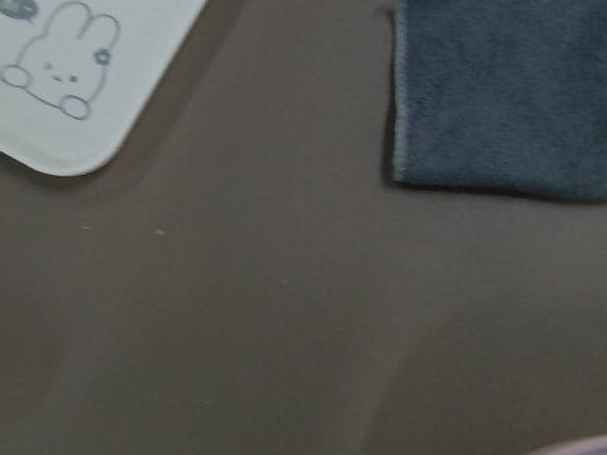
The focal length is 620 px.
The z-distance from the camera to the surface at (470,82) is 13.5 inches.
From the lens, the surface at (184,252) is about 13.4 inches away.
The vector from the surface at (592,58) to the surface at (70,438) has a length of 13.8 inches.
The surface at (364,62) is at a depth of 14.0 inches.
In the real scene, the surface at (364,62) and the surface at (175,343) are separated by 7.5 inches, point to point.
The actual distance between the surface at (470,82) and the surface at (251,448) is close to 9.1 inches.
